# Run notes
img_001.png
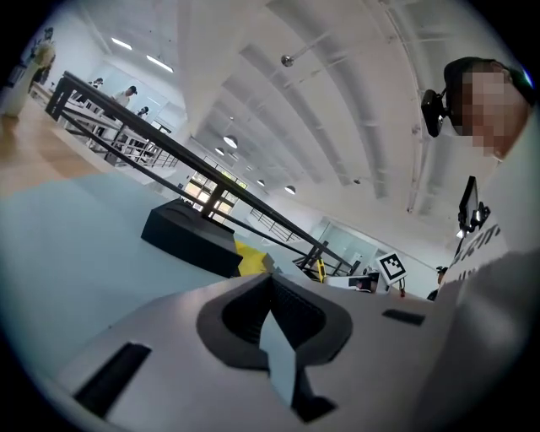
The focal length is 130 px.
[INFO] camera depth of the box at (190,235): 27 centimetres
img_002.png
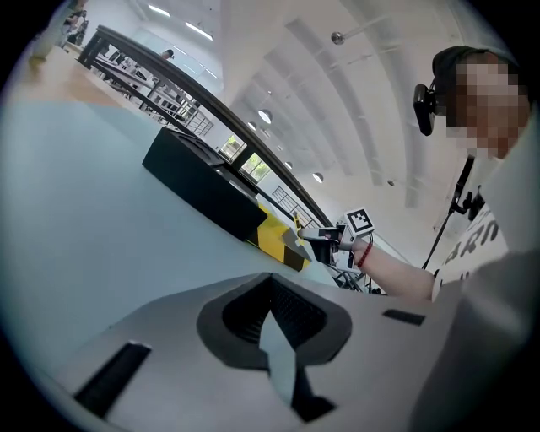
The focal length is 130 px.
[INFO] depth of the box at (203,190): 21 centimetres
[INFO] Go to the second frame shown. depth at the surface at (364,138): 288 centimetres
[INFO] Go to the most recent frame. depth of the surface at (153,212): 14 centimetres
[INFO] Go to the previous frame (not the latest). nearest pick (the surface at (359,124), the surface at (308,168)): the surface at (359,124)
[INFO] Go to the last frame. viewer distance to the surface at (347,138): 335 centimetres
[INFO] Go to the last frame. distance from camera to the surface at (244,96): 427 centimetres
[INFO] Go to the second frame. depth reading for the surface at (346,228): 27 centimetres
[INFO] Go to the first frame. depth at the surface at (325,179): 522 centimetres
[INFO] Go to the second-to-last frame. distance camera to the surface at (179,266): 25 centimetres
